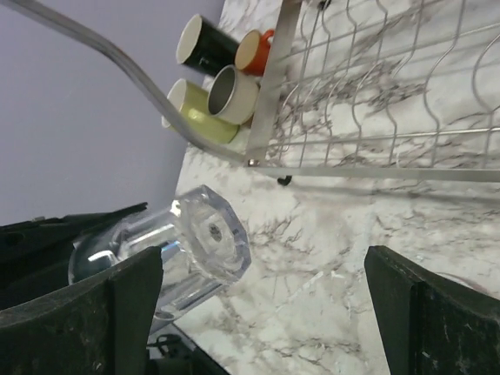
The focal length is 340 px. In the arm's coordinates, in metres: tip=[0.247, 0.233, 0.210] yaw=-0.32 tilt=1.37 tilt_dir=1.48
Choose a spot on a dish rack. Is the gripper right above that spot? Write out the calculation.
Dish rack: at (381, 89)
Going straight down, the gripper lands at: (453, 294)
Gap right in the picture: about -0.032 m
Gap up in the picture: about 0.226 m
Picture right, in the arm's axes = (cos(yaw), sin(yaw)) = (cos(-0.32), sin(-0.32)) = (0.949, -0.315)
Picture up, in the arm's axes = (-sin(yaw), cos(yaw)) = (0.315, 0.949)
Move = gap right * picture right + gap up * picture up = -0.032 * (0.949, -0.315) + 0.226 * (0.315, 0.949) = (0.041, 0.225) m
New position = tip + move = (0.247, 0.233) + (0.041, 0.225) = (0.288, 0.458) m
Distance to move = sqrt(0.041^2 + 0.225^2) = 0.229 m
Lined up (within 0.02 m)? 0.229 >= 0.02, so no
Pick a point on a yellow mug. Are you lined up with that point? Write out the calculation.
Yellow mug: at (188, 97)
Going straight down, the gripper lands at: (453, 294)
Gap right in the picture: about -0.287 m
Gap up in the picture: about 0.315 m
Picture right, in the arm's axes = (cos(yaw), sin(yaw)) = (cos(-0.32), sin(-0.32)) = (0.949, -0.315)
Picture up, in the arm's axes = (-sin(yaw), cos(yaw)) = (0.315, 0.949)
Move = gap right * picture right + gap up * picture up = -0.287 * (0.949, -0.315) + 0.315 * (0.315, 0.949) = (-0.173, 0.389) m
New position = tip + move = (0.247, 0.233) + (-0.173, 0.389) = (0.074, 0.622) m
Distance to move = sqrt((-0.173)^2 + 0.389^2) = 0.426 m
Lined up (within 0.02 m)? 0.426 >= 0.02, so no
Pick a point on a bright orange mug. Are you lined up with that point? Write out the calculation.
Bright orange mug: at (252, 54)
Going straight down, the gripper lands at: (453, 294)
Gap right in the picture: about -0.194 m
Gap up in the picture: about 0.365 m
Picture right, in the arm's axes = (cos(yaw), sin(yaw)) = (cos(-0.32), sin(-0.32)) = (0.949, -0.315)
Picture up, in the arm's axes = (-sin(yaw), cos(yaw)) = (0.315, 0.949)
Move = gap right * picture right + gap up * picture up = -0.194 * (0.949, -0.315) + 0.365 * (0.315, 0.949) = (-0.069, 0.407) m
New position = tip + move = (0.247, 0.233) + (-0.069, 0.407) = (0.178, 0.640) m
Distance to move = sqrt((-0.069)^2 + 0.407^2) = 0.413 m
Lined up (within 0.02 m)? 0.413 >= 0.02, so no
